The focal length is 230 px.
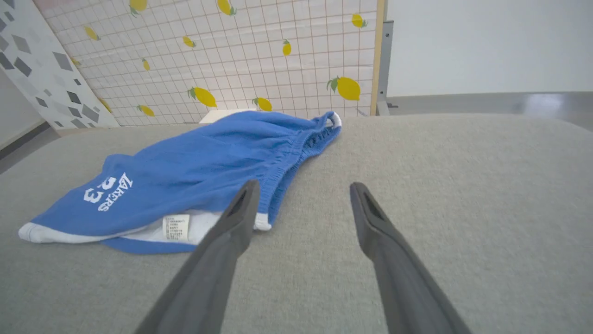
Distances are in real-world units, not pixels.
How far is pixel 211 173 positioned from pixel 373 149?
0.202m

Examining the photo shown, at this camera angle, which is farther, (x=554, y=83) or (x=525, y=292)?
(x=554, y=83)

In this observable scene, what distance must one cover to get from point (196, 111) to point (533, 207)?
107.6cm

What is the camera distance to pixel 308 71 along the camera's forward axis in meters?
0.799

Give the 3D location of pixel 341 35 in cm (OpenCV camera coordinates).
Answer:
(13.7, -40.3, 70.7)

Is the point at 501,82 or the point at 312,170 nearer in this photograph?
the point at 312,170

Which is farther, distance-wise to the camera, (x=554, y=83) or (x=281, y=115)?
(x=554, y=83)

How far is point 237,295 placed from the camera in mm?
181

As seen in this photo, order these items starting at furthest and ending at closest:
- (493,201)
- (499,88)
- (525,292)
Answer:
(499,88) > (493,201) > (525,292)

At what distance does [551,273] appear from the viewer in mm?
162

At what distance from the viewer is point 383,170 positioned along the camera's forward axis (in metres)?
0.263

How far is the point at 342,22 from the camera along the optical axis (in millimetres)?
681

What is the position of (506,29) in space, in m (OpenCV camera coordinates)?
(0.706, -0.461, 0.742)

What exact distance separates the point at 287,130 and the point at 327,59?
0.561m

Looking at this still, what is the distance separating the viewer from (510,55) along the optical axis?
2.588ft

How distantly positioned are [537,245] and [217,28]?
908mm

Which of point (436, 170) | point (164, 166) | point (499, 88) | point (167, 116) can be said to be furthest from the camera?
point (167, 116)

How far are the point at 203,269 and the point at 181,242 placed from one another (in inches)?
6.99

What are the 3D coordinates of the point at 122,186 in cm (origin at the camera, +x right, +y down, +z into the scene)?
(-22.6, 2.7, 29.1)

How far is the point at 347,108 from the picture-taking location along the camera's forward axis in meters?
0.862

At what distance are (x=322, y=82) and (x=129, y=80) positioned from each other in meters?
0.824

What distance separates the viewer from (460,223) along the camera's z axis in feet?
0.659

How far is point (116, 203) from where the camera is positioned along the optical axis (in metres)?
0.272
